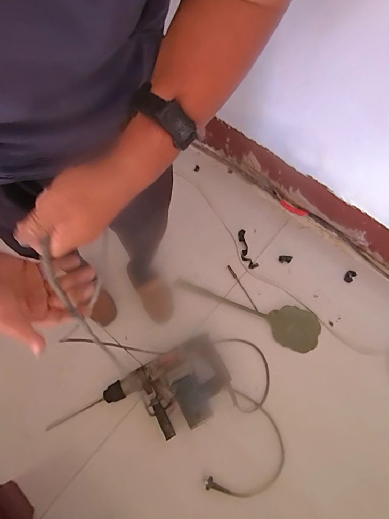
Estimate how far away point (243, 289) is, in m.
1.159
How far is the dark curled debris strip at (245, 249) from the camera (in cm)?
122.4
